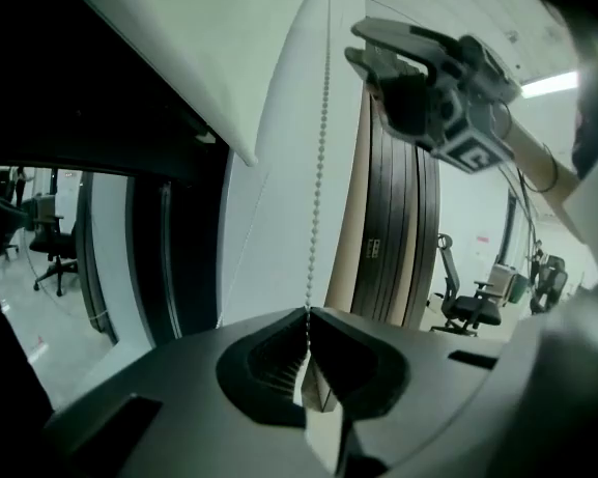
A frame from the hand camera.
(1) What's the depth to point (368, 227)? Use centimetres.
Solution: Point (368, 227) sits about 40.7 cm away.
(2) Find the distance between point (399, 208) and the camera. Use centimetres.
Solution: The camera is 50.3 cm from point (399, 208).
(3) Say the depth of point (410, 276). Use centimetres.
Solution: Roughly 58.5 cm from the viewpoint.
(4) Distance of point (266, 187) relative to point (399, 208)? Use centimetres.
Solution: roughly 48.0 cm
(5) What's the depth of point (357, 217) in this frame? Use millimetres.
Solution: Close to 389 mm.
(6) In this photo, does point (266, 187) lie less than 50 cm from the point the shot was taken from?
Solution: Yes.
